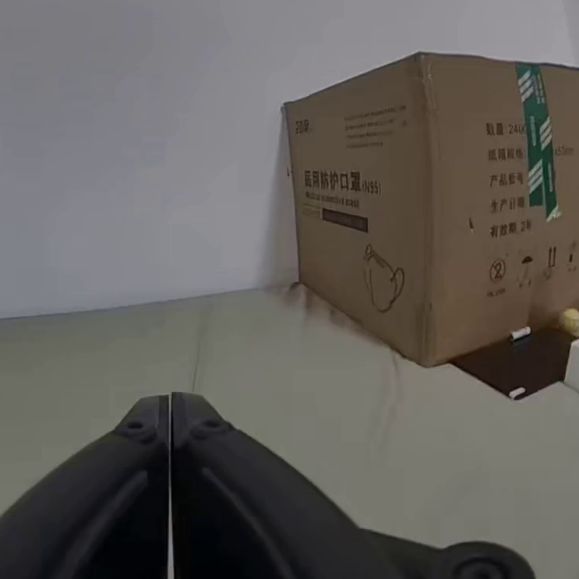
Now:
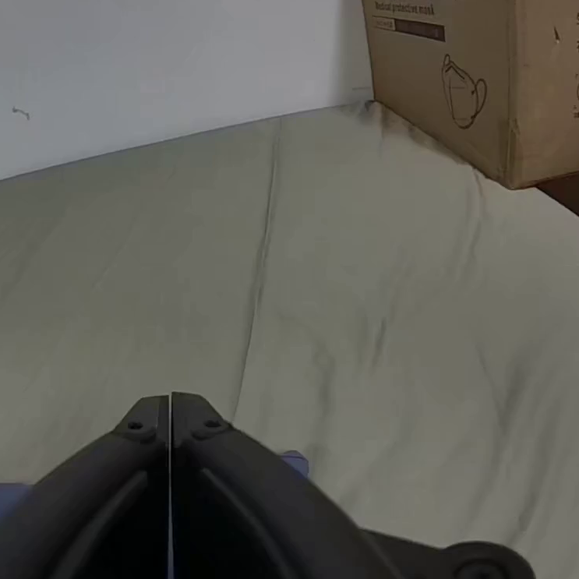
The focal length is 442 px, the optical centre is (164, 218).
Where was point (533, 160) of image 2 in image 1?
[447, 339]
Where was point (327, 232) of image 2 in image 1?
[250, 413]
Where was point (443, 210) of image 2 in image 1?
[360, 391]
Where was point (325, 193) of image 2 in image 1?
[249, 375]
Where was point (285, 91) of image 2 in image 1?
[215, 271]
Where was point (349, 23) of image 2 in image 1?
[280, 209]
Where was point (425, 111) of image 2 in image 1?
[346, 294]
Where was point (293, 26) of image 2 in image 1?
[227, 209]
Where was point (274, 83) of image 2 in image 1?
[205, 263]
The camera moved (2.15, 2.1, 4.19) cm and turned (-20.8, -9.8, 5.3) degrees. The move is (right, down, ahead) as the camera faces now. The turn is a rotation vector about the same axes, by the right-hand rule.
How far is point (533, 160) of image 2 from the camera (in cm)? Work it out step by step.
Match in image 1: (447, 339)
Lens distortion: too large to triangulate
Depth ~ 50.9 cm
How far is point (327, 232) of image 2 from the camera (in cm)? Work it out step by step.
Match in image 1: (250, 413)
Lens distortion: too large to triangulate
Depth ~ 55.8 cm
